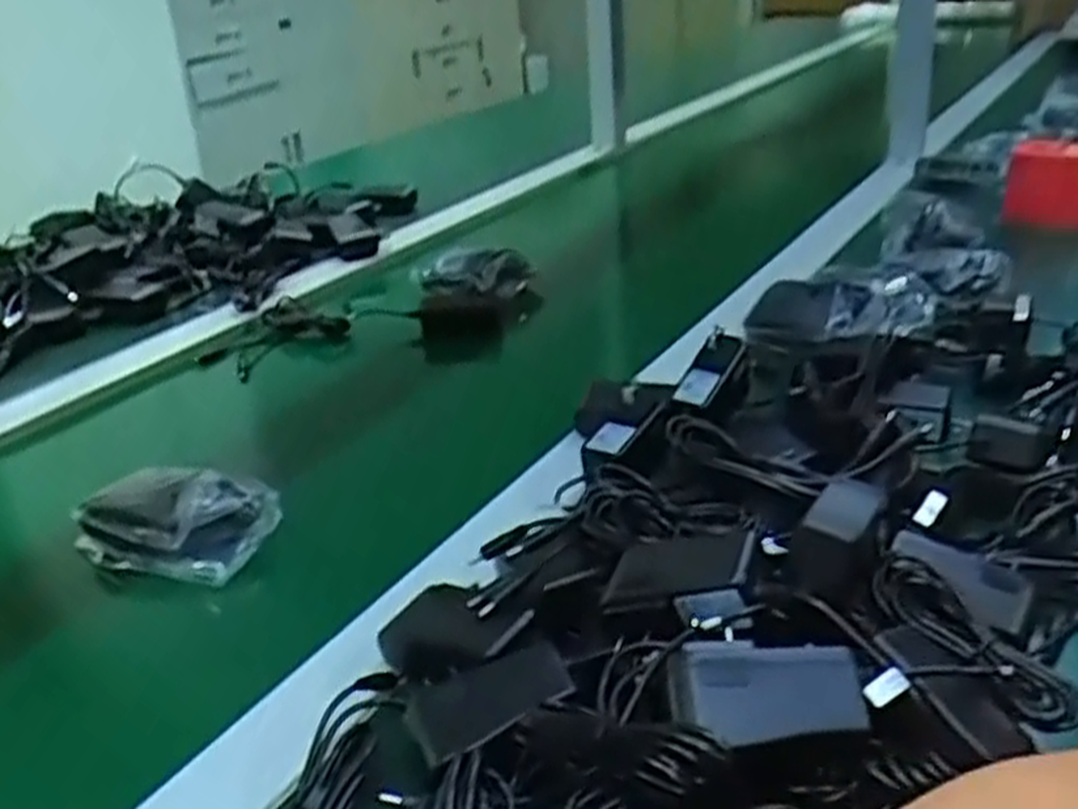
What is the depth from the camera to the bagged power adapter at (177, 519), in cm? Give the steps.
Edge pixels: (77, 506), (270, 535)
True size across the view ≈ 12.0 cm
Size in pixels = √((270 − 77)² + (535 − 506)²) = 195 px
Focal length ≈ 1040 px
Depth = focal length × true size ÷ size in pixels = 1040 × 12.0 ÷ 195 = 64.0 cm
